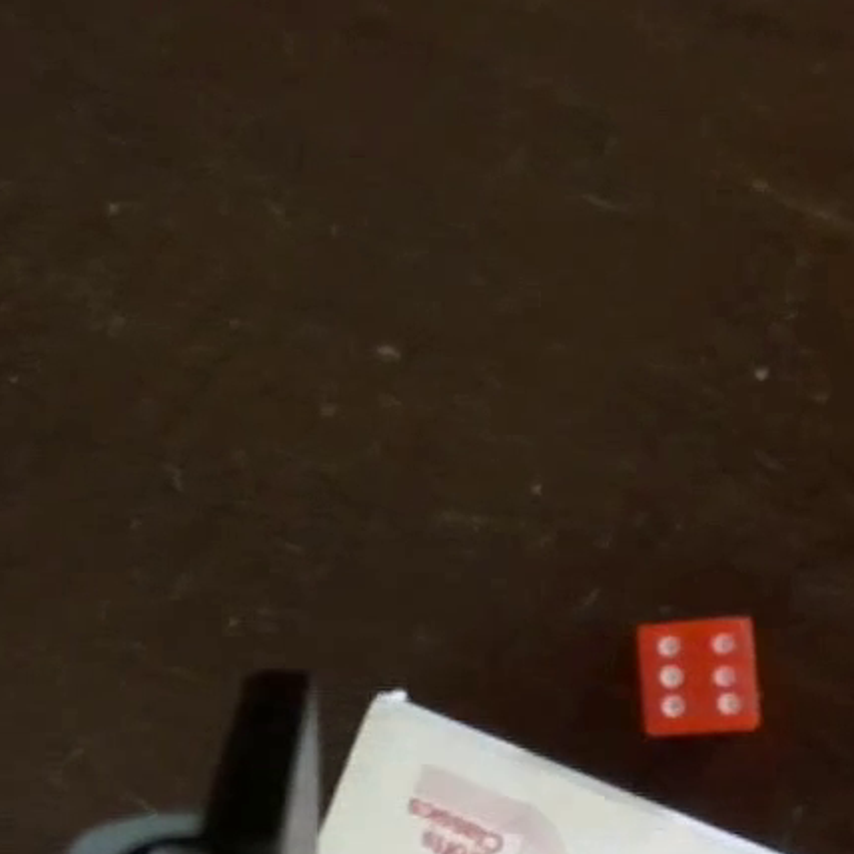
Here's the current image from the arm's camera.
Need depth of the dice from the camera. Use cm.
19.3
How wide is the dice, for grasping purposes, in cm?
1.5
